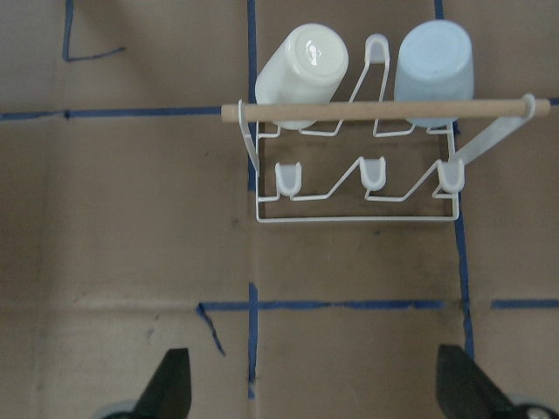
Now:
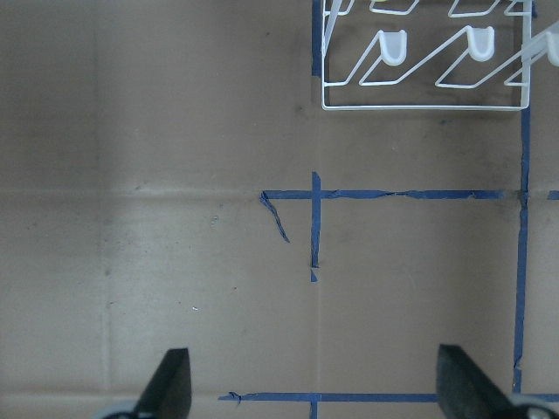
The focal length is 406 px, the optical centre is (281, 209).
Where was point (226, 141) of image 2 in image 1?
[165, 253]
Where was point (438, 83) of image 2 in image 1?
[367, 196]
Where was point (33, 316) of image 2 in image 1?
out of view
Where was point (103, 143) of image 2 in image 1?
[47, 256]
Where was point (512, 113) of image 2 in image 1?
[444, 223]
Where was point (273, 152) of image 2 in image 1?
[211, 263]
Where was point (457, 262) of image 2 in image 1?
[400, 377]
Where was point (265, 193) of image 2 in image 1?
[201, 304]
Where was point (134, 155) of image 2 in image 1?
[75, 267]
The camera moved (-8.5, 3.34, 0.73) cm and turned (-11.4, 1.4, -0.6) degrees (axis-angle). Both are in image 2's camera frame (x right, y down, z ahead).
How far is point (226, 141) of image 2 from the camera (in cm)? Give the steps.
Match in image 1: (165, 253)
Lens distortion: small
Without the rotation = (165, 253) rotated by (11.4, -1.4, 0.6) degrees = (154, 171)
Disparity in x = 154 - 226 = -72 px
Pixels from centre = 154 - 281 = -127 px
Depth = (focal length × move right - pixels from centre × move ahead) / disparity = (406 × (-8.5) - (-127) × 0.73) / (-72) = (-3451 - (-92.71)) / (-72) = -3358.29 / (-72) = 46.6 cm
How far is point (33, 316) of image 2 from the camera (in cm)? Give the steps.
Match in image 1: out of view, so can't triangulate
Depth ≈ 48.4 cm
